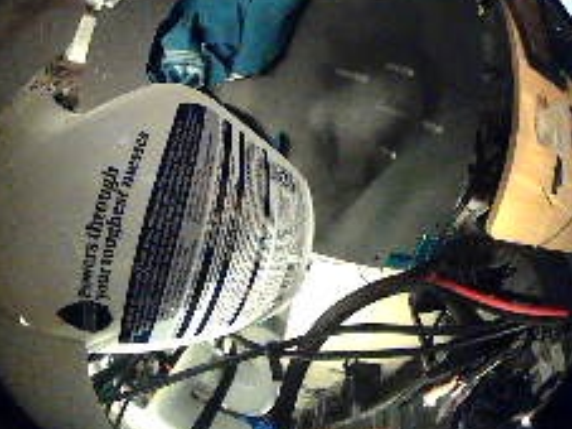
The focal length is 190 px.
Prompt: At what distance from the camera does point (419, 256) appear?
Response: It's roughly 0.336 meters from the lens.

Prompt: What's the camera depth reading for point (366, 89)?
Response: 0.241 meters from the camera.

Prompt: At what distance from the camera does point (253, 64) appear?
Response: Estimated at 0.238 meters.

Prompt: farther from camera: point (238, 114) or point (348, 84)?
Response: point (238, 114)

